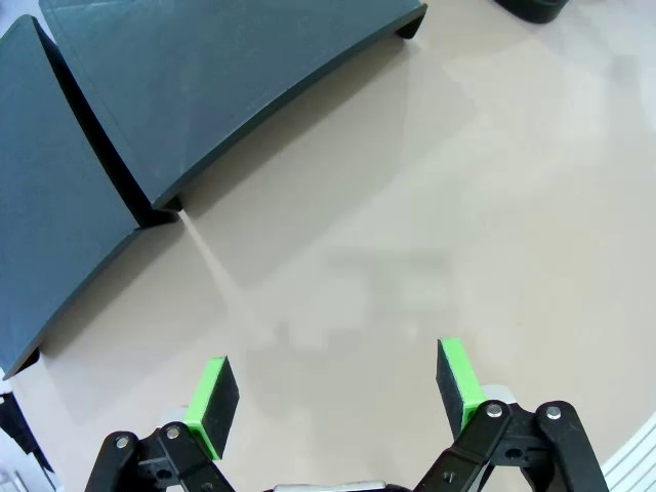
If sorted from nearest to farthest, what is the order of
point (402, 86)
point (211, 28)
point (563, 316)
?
point (211, 28) → point (563, 316) → point (402, 86)

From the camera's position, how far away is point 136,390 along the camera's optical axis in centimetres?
26.5

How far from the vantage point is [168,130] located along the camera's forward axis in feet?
0.664

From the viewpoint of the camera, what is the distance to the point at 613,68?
0.748 feet

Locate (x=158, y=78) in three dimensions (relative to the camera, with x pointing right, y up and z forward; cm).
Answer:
(-10.8, 11.0, 20.0)

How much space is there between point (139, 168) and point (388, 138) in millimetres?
168

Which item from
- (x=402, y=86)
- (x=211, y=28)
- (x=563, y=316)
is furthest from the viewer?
(x=402, y=86)

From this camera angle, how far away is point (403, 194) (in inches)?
9.74

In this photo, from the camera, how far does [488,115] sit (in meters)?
0.243

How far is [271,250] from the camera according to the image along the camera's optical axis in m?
0.258

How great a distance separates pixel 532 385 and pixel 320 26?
27.3 centimetres

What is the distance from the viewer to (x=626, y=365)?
208mm

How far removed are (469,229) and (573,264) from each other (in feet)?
0.271

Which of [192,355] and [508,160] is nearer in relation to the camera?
[508,160]

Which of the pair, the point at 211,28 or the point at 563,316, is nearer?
the point at 211,28

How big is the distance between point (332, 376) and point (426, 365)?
0.064m

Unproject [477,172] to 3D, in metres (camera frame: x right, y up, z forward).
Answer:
(0.102, 0.055, 0.241)

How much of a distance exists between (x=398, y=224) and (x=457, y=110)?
9.7 cm

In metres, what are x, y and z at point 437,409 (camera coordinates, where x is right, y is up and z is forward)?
(0.072, -0.106, 0.229)

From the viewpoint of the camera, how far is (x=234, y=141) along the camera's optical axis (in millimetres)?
207

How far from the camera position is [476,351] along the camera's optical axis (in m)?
0.229

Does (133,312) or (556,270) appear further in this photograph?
(133,312)

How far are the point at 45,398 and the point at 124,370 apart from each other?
5.27 inches
